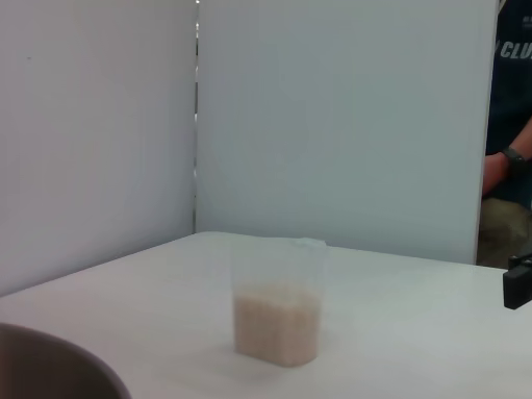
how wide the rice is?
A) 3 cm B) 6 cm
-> B) 6 cm
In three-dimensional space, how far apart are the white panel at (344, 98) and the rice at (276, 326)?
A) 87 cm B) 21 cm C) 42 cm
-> C) 42 cm
